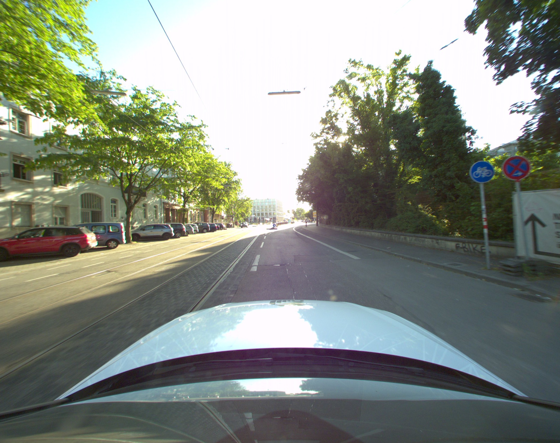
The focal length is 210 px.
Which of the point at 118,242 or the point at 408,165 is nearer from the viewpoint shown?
the point at 408,165

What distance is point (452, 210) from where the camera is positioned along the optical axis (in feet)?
29.9

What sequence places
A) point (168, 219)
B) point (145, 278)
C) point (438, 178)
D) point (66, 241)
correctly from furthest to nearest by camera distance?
point (168, 219) > point (66, 241) > point (438, 178) > point (145, 278)

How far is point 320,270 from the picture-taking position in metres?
6.53

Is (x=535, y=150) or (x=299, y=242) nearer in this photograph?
(x=535, y=150)

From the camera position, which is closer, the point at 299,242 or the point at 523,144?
the point at 523,144

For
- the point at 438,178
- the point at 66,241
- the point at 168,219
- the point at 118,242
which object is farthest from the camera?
the point at 168,219

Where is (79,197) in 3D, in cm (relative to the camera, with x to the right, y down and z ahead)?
(-1770, -194, 1812)

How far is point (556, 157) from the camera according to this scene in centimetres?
619

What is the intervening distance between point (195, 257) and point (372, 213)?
15.0 meters

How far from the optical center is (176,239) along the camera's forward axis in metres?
21.9

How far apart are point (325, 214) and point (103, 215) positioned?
1269 inches

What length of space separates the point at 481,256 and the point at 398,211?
608 cm

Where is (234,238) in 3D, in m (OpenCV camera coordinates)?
(-4.60, 1.69, 19.71)

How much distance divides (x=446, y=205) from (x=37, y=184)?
26082 mm

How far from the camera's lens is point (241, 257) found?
9191mm

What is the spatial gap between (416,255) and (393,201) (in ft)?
25.5

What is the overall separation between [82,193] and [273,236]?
1725 cm

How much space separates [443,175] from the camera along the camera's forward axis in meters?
9.91

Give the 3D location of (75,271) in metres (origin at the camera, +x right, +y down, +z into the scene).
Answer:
(-7.91, 1.91, 7.96)

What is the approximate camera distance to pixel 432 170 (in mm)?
11074

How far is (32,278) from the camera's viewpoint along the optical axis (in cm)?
715

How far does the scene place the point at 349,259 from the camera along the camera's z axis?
27.2 ft
